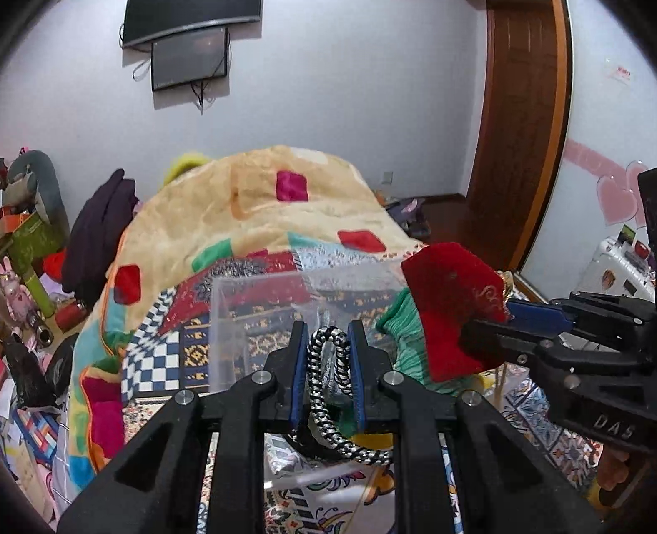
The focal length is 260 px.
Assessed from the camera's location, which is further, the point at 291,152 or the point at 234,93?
the point at 234,93

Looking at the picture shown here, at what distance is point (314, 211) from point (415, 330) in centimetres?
45.8

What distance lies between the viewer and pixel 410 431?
5.4cm

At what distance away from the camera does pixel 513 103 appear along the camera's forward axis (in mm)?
1241

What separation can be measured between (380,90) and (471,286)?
65.37 inches

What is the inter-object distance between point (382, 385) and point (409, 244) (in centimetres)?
49.2

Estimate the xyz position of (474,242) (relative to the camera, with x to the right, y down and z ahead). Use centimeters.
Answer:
(102.7, -17.1, 159.0)

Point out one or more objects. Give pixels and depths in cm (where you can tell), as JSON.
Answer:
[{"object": "green cloth", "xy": [407, 354], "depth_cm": 16.4}, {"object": "beige quilt", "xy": [255, 212], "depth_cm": 57.0}, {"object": "clear plastic box", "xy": [264, 287]}, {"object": "wooden door", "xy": [522, 133], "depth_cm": 127.8}]

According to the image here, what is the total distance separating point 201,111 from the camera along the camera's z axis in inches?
40.88

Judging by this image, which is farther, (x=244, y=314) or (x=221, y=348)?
(x=244, y=314)

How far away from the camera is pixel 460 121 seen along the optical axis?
1.651 meters

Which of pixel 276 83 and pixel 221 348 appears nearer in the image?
pixel 221 348

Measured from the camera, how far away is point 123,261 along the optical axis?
45.0cm

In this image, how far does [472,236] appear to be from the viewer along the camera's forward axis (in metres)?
1.653

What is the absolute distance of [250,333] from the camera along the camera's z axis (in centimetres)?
24.4

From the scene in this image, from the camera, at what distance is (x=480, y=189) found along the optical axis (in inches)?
73.40

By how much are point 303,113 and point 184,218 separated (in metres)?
1.063

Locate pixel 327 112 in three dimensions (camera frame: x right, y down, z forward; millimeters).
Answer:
(-10, -904, 1306)
